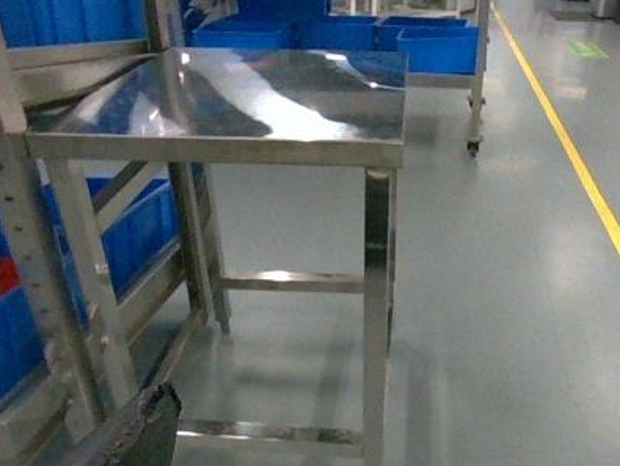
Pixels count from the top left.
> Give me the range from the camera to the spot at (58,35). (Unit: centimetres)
about 123.0cm
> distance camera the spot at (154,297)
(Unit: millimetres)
about 1557mm
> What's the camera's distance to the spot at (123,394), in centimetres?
about 117.5cm
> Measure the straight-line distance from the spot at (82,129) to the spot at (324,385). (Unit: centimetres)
about 92.1cm
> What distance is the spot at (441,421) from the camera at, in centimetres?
about 146.4cm
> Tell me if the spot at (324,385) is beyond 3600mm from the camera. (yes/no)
no
